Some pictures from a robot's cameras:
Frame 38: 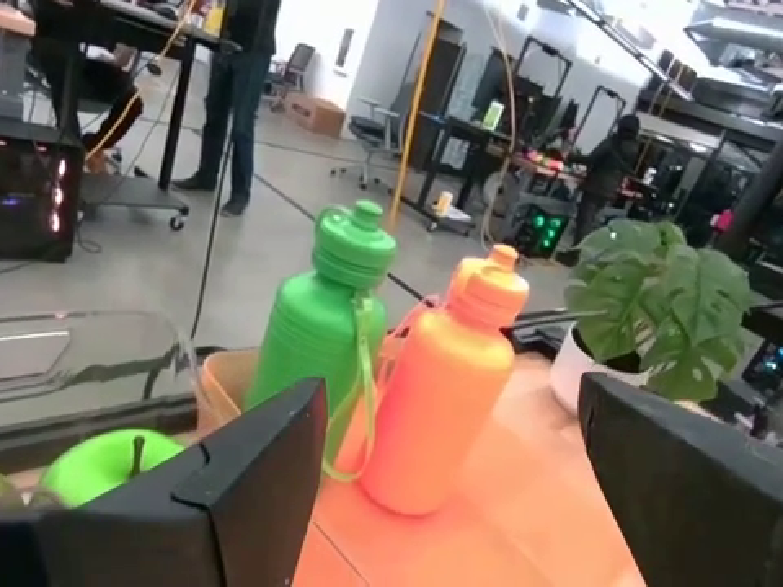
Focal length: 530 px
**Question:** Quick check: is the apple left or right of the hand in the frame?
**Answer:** left

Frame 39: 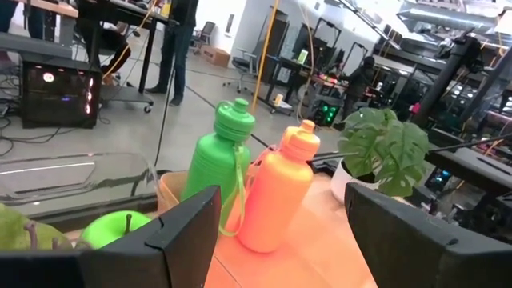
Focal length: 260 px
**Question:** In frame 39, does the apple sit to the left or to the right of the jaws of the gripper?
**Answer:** left

